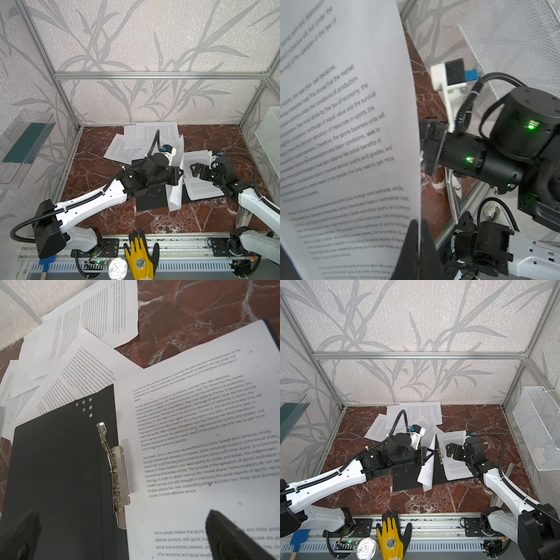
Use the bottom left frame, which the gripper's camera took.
From the hand's current position, the open black folder at (63,478) is to the left.
From the look of it, the open black folder at (63,478) is 29cm from the camera.
